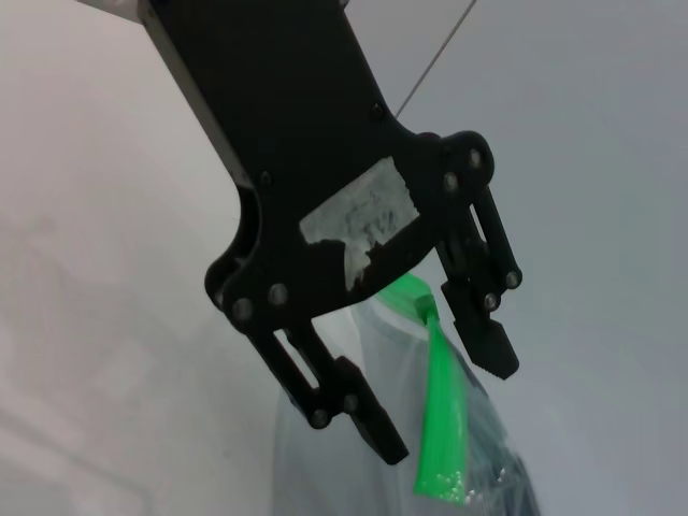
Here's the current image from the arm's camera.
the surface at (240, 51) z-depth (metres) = 0.13
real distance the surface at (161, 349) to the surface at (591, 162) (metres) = 0.29
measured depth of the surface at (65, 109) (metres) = 0.45
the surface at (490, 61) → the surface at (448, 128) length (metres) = 0.06
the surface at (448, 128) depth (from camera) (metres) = 0.52
